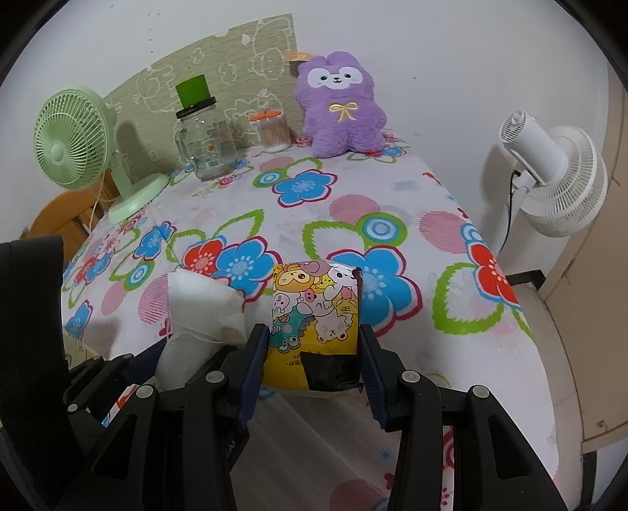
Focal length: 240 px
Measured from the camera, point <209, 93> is 28.7 cm away.
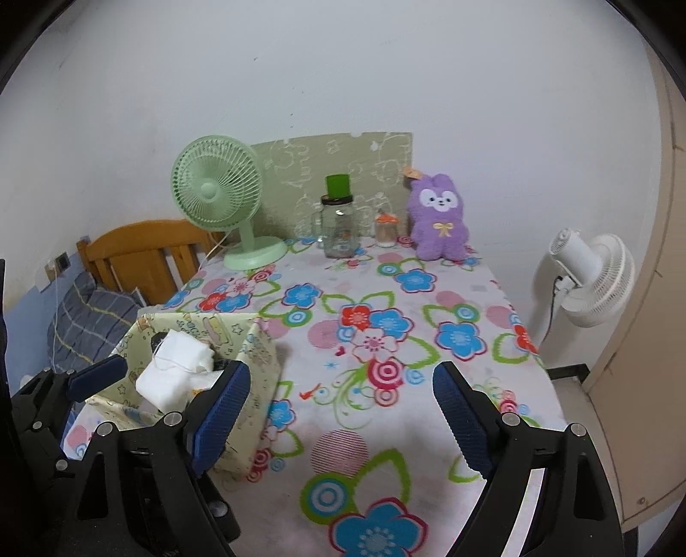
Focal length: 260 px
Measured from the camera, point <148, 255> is 80.1 cm away.
